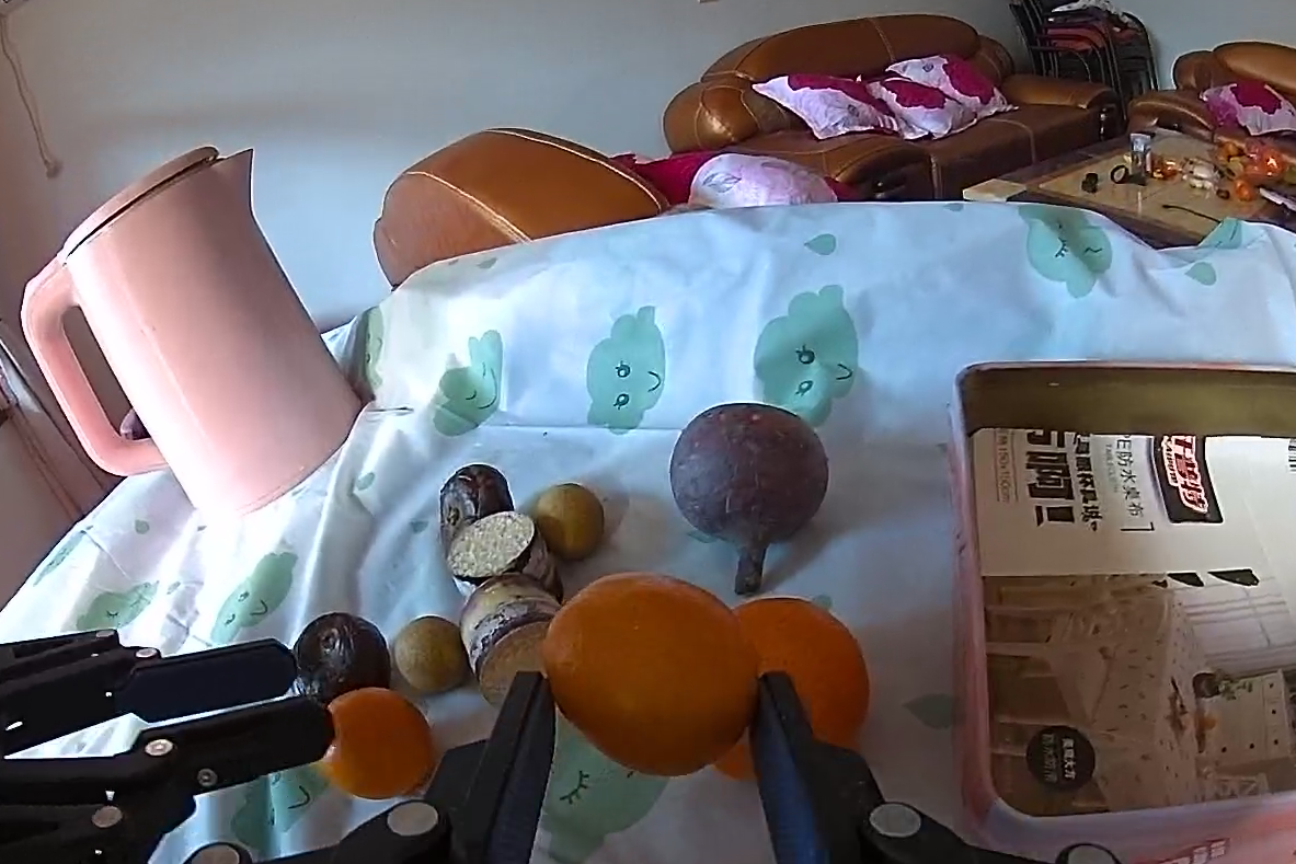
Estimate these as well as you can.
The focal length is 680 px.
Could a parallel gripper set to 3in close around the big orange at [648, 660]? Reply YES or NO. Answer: YES
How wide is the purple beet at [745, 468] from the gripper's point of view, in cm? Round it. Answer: 5cm
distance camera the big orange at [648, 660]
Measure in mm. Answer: 108mm
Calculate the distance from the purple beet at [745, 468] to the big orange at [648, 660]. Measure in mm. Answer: 103mm
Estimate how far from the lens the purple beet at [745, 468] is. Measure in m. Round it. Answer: 0.20m
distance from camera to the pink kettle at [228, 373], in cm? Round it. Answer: 33cm
